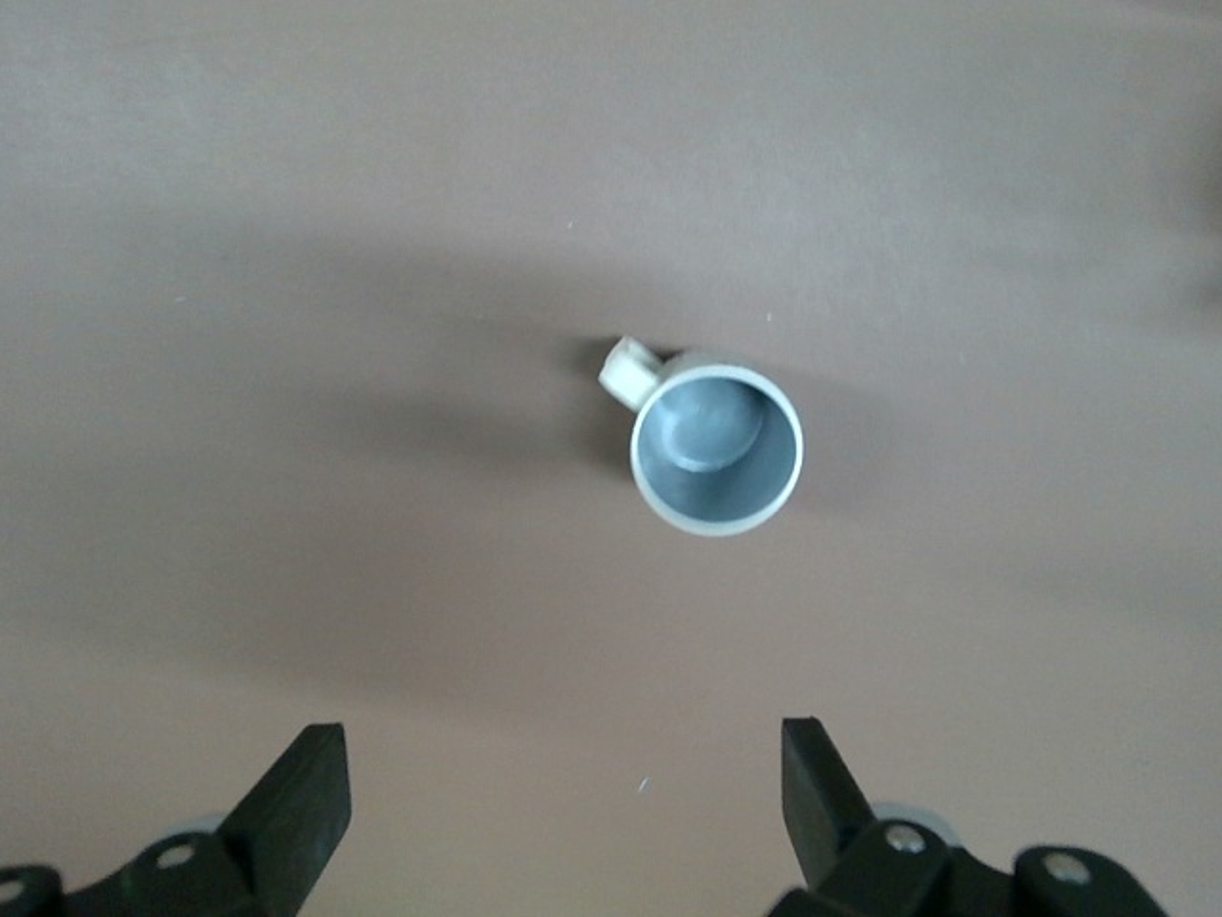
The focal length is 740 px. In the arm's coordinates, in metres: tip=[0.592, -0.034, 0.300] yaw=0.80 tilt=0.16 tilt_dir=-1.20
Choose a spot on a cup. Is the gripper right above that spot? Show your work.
Cup: pixel (718, 447)
Spot straight below the gripper: (625, 430)
Error right in the picture: about 0.056 m
Error up in the picture: about -0.008 m
Picture right, in the arm's axes = (cos(yaw), sin(yaw)) = (cos(0.80), sin(0.80)) = (0.697, 0.717)
Picture up, in the arm's axes = (-sin(yaw), cos(yaw)) = (-0.717, 0.697)
Move = error right * picture right + error up * picture up = 0.056 * (0.697, 0.717) + (-0.008) * (-0.717, 0.697) = (0.045, 0.035) m
Goal = tip + move = (0.592, -0.034) + (0.045, 0.035) = (0.637, 0.001) m
Length of the move = sqrt(0.045^2 + 0.035^2) = 0.057 m
Lined up (within 0.02 m)? 0.057 >= 0.02, so no
